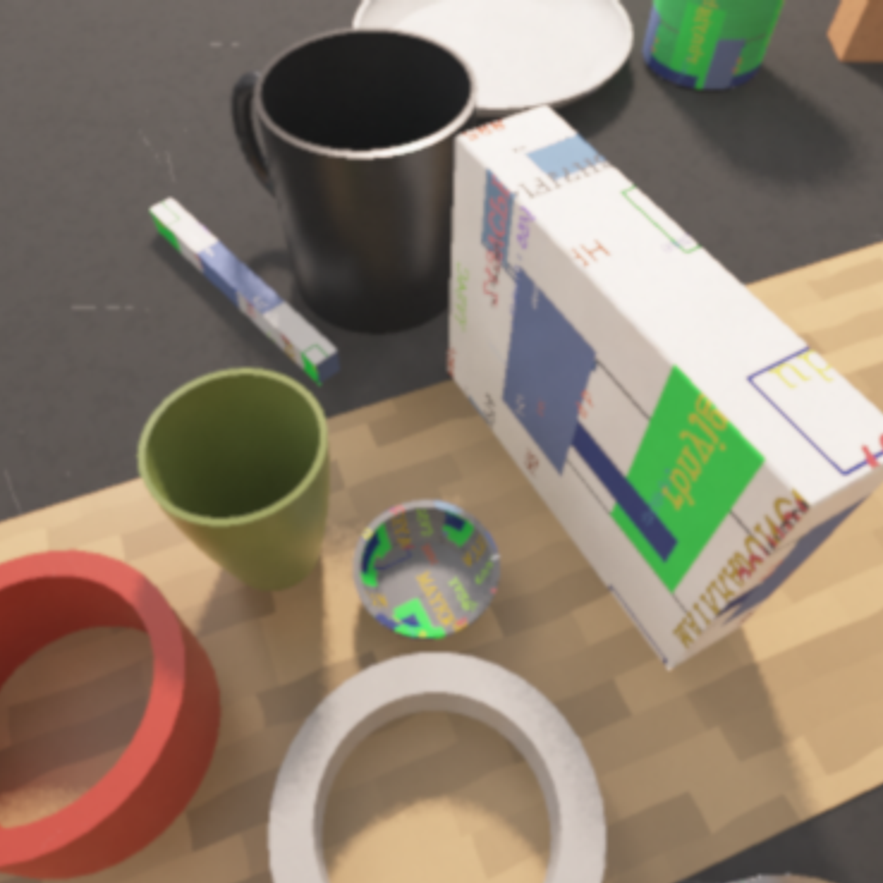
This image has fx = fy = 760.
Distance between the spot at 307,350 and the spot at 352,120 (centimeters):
11.7
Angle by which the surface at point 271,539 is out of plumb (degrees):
5
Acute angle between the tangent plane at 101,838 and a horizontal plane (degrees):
90
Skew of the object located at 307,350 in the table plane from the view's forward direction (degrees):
44
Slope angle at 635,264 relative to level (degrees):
0
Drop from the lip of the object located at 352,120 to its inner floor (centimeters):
9.3
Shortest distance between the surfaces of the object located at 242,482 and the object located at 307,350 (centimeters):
6.4
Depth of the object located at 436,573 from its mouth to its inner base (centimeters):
1.6
